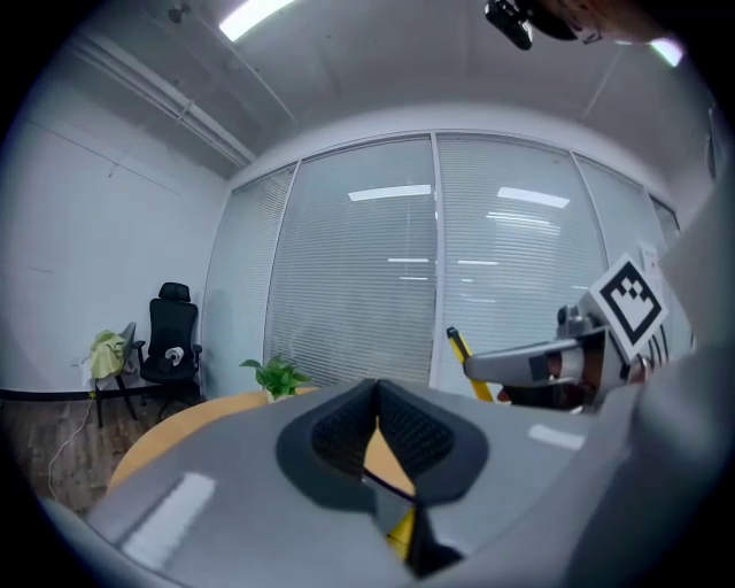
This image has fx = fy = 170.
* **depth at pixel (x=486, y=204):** 796 millimetres
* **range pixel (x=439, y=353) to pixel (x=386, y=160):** 1245 millimetres
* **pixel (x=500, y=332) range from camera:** 703 millimetres
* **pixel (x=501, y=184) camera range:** 778 millimetres
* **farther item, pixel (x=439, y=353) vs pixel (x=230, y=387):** pixel (x=230, y=387)
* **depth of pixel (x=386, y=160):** 1019 millimetres
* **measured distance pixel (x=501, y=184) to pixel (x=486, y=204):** 201 millimetres
